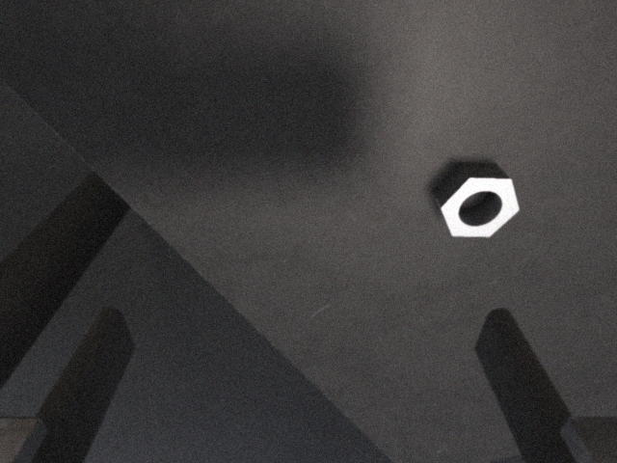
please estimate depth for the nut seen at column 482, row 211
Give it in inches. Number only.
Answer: 7.6
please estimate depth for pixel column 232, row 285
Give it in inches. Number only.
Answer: 9.2
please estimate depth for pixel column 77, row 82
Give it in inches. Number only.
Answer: 6.4
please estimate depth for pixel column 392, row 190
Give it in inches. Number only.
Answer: 7.6
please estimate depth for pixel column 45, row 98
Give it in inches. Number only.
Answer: 6.6
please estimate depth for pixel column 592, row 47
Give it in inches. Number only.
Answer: 6.1
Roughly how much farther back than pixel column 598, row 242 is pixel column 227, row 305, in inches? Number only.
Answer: 36.9
